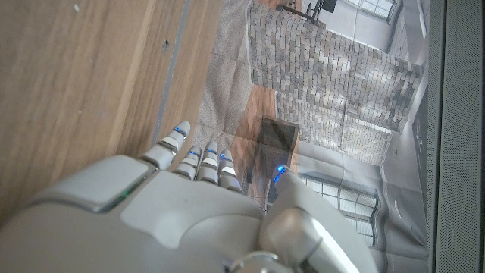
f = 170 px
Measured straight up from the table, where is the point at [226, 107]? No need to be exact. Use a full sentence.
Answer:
Measured up from the table, the point at [226, 107] is at 7 centimeters.
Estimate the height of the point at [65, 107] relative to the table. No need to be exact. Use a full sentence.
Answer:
The point at [65, 107] is 0 centimeters above the table.
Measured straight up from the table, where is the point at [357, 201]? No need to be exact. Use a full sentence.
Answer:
The point at [357, 201] is 55 centimeters above the table.
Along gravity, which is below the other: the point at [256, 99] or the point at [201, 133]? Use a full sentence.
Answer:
Of the point at [256, 99] and the point at [201, 133], the point at [201, 133] is lower.
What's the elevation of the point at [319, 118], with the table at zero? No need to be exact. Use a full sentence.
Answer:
The point at [319, 118] is 39 centimeters above the table.
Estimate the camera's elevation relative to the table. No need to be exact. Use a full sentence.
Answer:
The lens's height over the table is 9 centimeters.
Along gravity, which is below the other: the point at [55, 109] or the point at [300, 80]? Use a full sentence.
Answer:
Of the point at [55, 109] and the point at [300, 80], the point at [55, 109] is lower.
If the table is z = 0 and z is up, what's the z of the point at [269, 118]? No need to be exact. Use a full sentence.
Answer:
The point at [269, 118] is 22 centimeters above the table.
